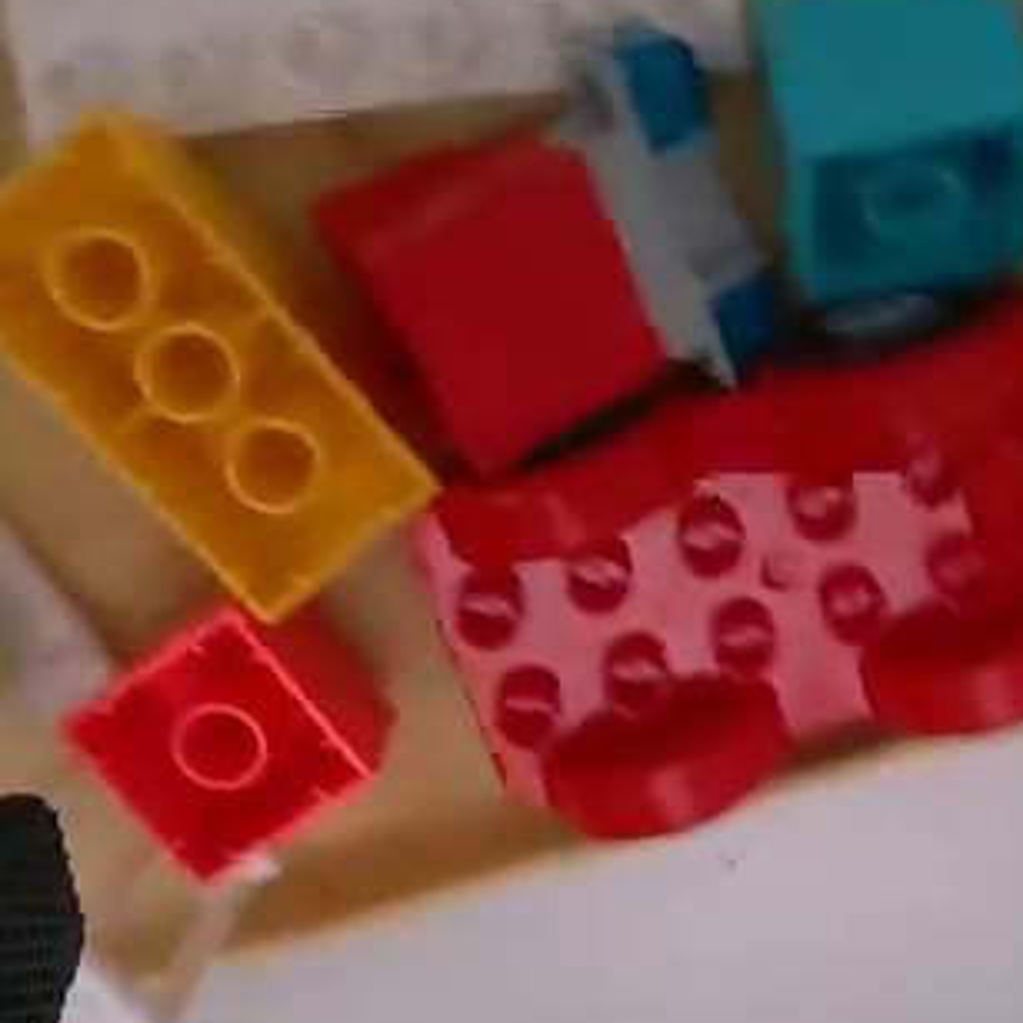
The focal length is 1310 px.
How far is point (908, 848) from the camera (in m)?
0.219
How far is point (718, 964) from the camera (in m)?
0.223
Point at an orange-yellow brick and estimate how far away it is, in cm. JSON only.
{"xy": [184, 361], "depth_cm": 17.2}
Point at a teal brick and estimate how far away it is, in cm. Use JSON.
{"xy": [901, 131], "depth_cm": 15.8}
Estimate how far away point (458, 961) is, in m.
0.221
